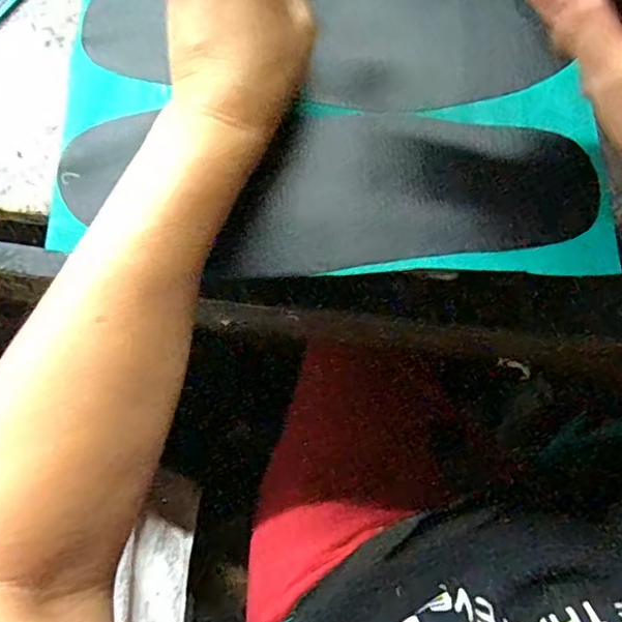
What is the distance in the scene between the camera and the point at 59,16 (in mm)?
373

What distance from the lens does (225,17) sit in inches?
10.34

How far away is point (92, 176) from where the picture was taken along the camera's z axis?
12.39 inches

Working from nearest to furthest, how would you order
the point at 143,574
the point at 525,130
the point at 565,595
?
1. the point at 525,130
2. the point at 565,595
3. the point at 143,574

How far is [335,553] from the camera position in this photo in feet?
1.473

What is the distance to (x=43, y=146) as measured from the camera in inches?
13.78

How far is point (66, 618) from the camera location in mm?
208

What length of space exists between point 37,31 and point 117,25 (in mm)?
70

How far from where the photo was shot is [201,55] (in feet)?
0.884

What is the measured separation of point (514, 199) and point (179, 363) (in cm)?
19.7

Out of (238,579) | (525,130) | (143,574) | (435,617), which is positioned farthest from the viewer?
(238,579)

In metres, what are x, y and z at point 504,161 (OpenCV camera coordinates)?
(0.106, -0.081, 0.321)

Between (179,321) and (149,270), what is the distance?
0.026 metres

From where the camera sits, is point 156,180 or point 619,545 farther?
point 619,545

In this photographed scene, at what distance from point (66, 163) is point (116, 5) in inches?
3.87

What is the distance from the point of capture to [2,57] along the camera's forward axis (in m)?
0.364

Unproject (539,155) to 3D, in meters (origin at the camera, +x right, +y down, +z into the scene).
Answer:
(0.124, -0.084, 0.317)

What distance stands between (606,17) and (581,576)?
1.150 ft

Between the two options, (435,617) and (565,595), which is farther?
(565,595)

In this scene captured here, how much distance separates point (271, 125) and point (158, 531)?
1.227 ft

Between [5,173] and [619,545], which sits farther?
[619,545]

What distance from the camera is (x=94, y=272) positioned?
243 mm

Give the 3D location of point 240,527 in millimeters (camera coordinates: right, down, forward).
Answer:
(-62, 192, 535)
